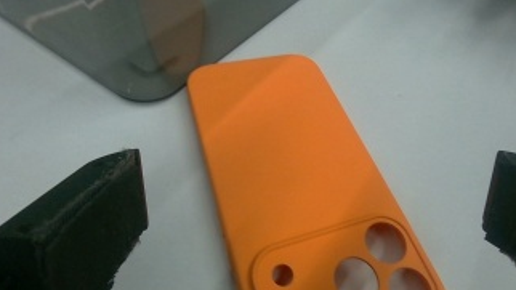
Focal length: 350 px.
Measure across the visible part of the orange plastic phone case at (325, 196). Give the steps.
Physical size: about 7.4 cm
Endpoints: (222, 222), (384, 182)
Size in pixels = sqrt((384 - 222)^2 + (222 - 182)^2) = 167 px
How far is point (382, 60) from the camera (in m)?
0.232
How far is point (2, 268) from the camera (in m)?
0.054
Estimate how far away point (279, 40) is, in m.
0.229
